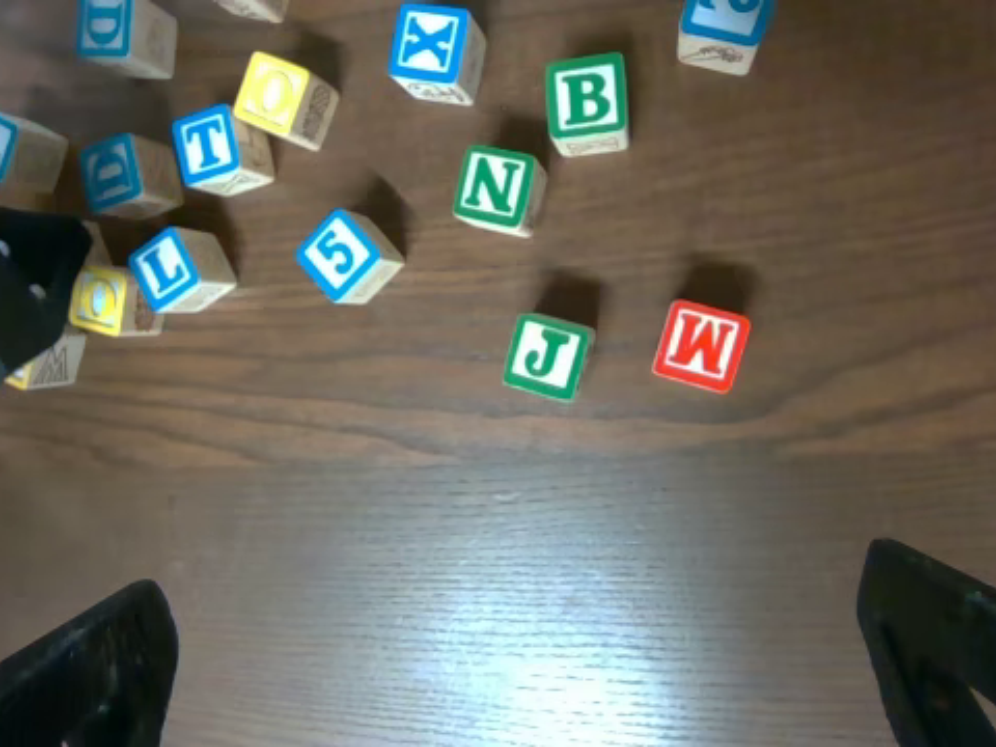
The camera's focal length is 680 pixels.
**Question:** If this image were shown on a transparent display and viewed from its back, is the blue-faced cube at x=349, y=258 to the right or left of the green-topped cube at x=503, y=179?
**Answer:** right

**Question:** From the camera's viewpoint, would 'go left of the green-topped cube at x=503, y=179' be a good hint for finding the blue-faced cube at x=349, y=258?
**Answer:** yes

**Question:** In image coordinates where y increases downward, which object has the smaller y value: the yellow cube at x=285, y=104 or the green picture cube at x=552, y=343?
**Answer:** the yellow cube

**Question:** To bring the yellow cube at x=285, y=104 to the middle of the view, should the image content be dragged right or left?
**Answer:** right

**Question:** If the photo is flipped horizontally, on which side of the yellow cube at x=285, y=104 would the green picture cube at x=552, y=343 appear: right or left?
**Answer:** left

